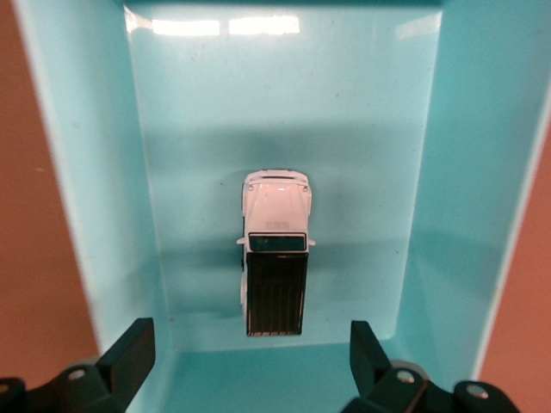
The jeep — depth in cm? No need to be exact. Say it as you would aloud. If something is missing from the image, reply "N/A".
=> Twenty-two centimetres
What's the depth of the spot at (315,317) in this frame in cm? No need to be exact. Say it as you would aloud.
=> Thirty-two centimetres
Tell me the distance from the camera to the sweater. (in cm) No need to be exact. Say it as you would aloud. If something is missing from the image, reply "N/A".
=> N/A
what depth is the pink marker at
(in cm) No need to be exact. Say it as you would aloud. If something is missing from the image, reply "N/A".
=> N/A
